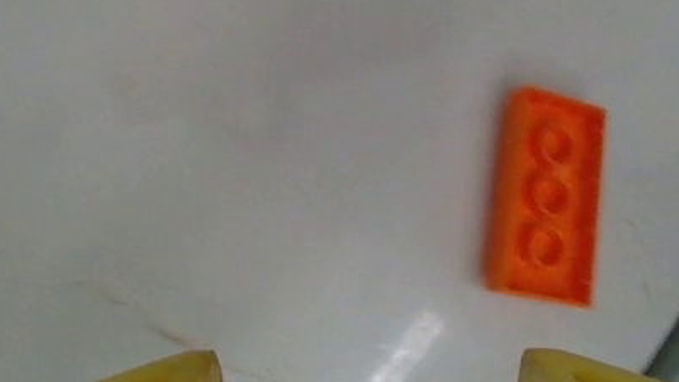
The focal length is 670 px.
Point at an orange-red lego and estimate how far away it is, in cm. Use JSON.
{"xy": [545, 214], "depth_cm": 20.1}
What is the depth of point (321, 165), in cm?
19.3
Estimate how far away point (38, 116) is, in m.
0.170
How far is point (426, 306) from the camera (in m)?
0.197
